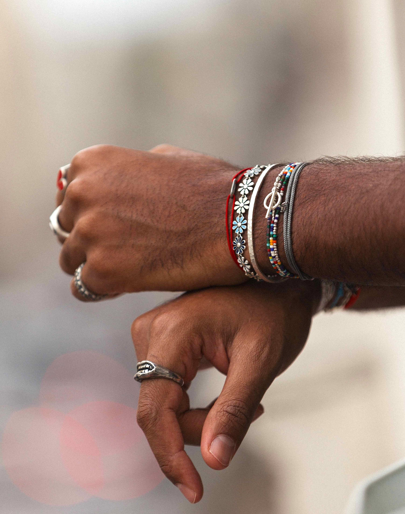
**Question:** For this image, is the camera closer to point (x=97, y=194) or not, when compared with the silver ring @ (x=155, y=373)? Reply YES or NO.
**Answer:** NO.

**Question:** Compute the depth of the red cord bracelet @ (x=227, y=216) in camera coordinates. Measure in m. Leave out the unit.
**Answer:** 0.369

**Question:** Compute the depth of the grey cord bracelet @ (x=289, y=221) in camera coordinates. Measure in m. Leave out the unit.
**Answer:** 0.345

